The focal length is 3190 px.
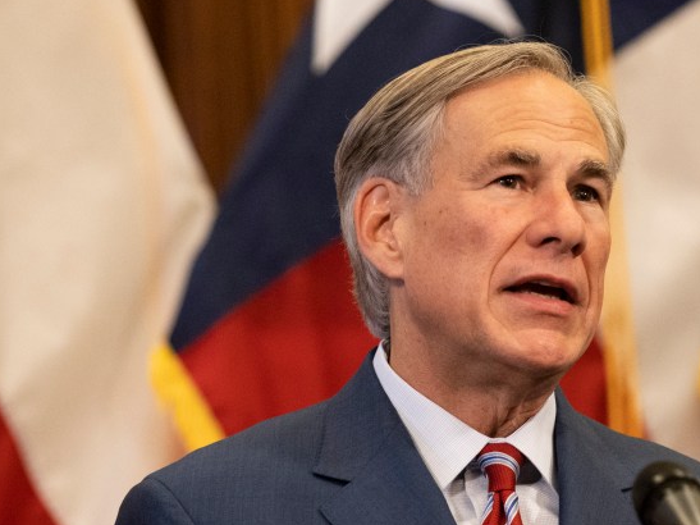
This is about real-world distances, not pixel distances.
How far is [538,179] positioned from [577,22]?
2429mm

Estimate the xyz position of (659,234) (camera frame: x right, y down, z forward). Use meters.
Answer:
(0.63, -0.06, 6.46)

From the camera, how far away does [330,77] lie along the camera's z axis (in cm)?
607

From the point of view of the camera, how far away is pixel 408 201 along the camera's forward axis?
4.26 m

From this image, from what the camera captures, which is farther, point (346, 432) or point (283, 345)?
point (283, 345)

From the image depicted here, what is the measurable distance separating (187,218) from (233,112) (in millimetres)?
749

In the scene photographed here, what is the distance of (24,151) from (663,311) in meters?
1.42

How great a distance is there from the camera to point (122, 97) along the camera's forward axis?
19.4 feet

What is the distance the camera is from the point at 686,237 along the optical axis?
21.2 feet

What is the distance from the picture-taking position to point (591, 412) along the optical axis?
631 cm

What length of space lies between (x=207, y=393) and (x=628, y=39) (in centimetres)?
132

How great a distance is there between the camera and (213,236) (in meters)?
5.91

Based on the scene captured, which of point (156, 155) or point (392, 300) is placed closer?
point (392, 300)

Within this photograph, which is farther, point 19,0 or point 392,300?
point 19,0

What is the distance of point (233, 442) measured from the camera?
3.97m

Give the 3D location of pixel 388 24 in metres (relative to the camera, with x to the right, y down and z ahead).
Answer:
(0.07, -0.46, 6.18)

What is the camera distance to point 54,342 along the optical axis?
226 inches

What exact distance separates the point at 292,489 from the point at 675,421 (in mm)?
2642

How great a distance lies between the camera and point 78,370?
18.9 feet

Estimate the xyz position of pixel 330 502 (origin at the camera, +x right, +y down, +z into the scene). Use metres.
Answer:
(-0.02, 0.29, 3.83)

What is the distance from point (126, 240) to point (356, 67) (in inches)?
23.3
